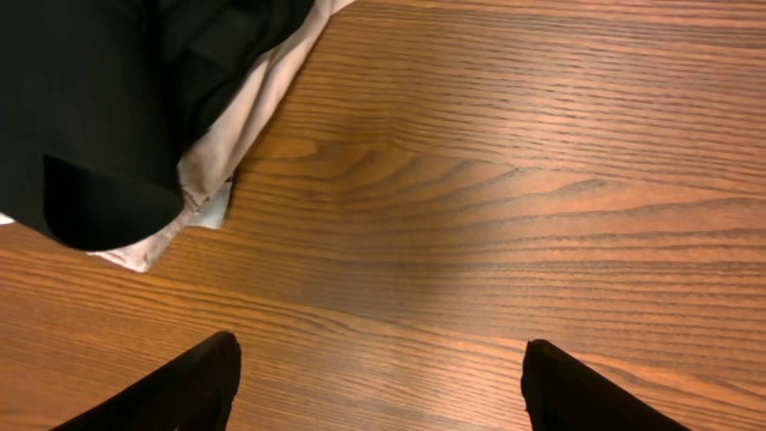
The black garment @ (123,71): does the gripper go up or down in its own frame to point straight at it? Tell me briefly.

You'd move up.

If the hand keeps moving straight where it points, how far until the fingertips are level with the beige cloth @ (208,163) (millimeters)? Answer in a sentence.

The approach-axis offset between the TCP and the beige cloth @ (208,163) is 117 millimeters.

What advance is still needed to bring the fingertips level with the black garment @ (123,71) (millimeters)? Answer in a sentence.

Along the tool axis, the black garment @ (123,71) sits beyond the tool tip by 79 millimeters.

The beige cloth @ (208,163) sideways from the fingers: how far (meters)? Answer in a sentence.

Relative to the jaws, the side-to-side position of the beige cloth @ (208,163) is 0.09 meters left.

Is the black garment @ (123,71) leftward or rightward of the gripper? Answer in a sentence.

To center on the black garment @ (123,71), the arm must translate left.

